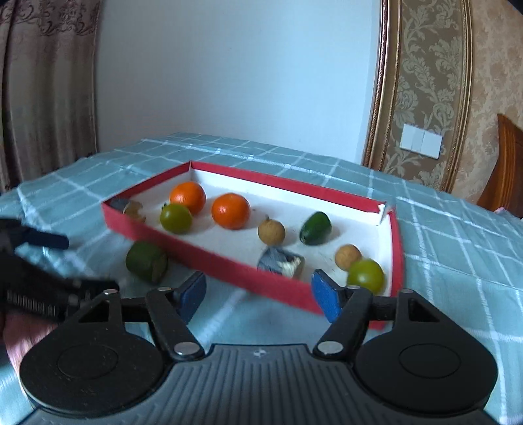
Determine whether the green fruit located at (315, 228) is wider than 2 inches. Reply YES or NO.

NO

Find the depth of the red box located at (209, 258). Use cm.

18.8 centimeters

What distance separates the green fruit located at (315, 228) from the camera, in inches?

9.9 inches

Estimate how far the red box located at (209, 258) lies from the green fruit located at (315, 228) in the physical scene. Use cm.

11.9 centimeters

